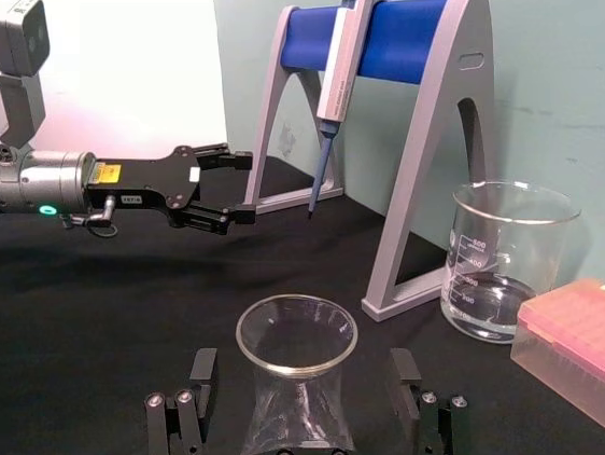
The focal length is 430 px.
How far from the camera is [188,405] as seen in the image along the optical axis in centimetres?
13.3

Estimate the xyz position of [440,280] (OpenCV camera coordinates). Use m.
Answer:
(0.139, 0.054, 0.433)

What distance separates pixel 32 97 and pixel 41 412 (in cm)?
23.3

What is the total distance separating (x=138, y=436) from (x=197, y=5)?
3.256 feet

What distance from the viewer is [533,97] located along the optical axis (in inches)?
15.22

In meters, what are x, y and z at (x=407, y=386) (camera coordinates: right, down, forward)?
(0.036, 0.055, 0.148)

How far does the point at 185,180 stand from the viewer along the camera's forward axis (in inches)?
14.91

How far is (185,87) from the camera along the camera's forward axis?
1068mm

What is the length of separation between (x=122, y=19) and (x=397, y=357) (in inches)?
41.30

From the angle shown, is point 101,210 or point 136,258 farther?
point 136,258

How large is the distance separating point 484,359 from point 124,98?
0.985 metres

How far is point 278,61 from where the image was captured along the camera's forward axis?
547 millimetres

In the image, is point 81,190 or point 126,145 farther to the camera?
point 126,145

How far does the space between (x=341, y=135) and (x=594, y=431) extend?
48.8 cm

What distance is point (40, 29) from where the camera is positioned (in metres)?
0.286

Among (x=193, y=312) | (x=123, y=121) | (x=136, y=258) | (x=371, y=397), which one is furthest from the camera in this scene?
(x=123, y=121)

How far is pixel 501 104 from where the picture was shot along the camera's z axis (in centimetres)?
41.5

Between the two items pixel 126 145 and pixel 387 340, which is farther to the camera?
pixel 126 145

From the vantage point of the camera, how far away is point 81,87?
0.971 m

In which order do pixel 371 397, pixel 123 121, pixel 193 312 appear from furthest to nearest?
pixel 123 121
pixel 193 312
pixel 371 397

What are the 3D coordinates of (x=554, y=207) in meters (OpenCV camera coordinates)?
(0.204, -0.016, 0.350)

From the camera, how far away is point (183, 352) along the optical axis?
1.171 feet

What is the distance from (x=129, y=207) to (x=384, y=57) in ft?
0.885
